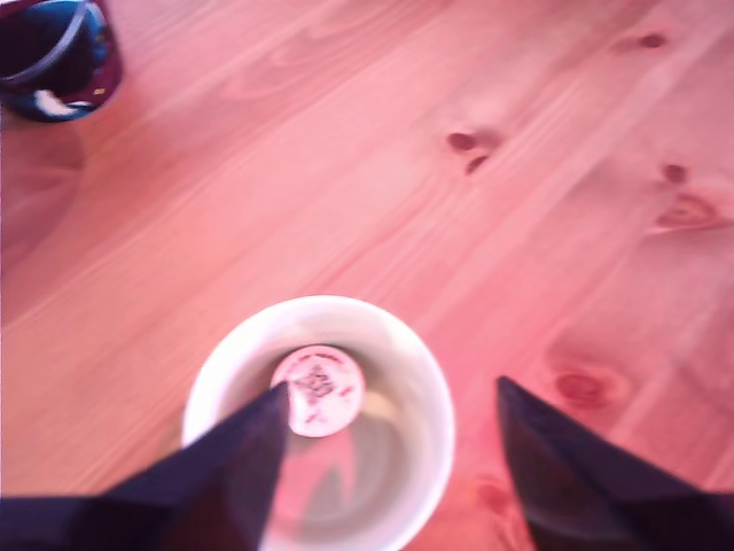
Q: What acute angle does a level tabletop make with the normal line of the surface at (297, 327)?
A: approx. 13 degrees
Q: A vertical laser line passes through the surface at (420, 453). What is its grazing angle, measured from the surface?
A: approx. 17 degrees
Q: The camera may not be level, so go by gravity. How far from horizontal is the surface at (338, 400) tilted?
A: approx. 5 degrees
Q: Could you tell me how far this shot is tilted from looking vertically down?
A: approx. 23 degrees
